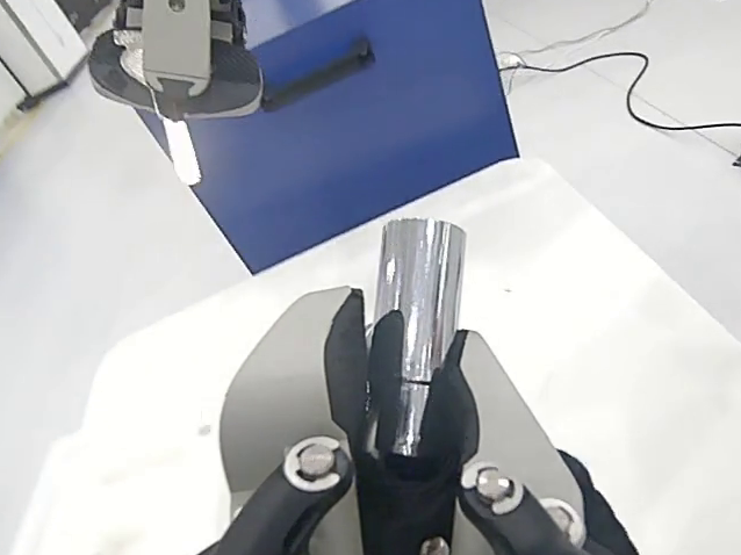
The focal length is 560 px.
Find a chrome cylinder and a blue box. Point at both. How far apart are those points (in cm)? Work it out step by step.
Chrome cylinder: pixel (421, 269), depth ≈ 11.6 cm
Blue box: pixel (349, 106), depth ≈ 64.7 cm
Offset in the image plane ≈ 27.5 cm
Depth offset = 64.7 − 11.6 = 53.1 cm
Straight-line distance = √(offset in the image plane² + depth offset²) = √(27.5² + 53.1²) = 59.8 cm
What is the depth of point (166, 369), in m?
0.626
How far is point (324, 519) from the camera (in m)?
0.082
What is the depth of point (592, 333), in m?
0.447
